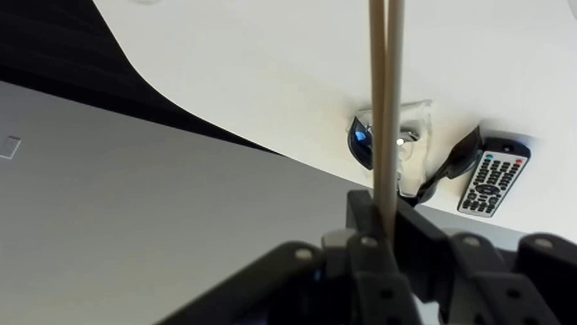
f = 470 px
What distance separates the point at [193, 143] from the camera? 2.839 metres
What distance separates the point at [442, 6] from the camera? 0.384 metres
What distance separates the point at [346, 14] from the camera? 0.426 metres
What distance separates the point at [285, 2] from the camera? 0.433 metres
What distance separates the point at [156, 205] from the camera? 2.698 metres
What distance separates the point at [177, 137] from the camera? 2.850 metres
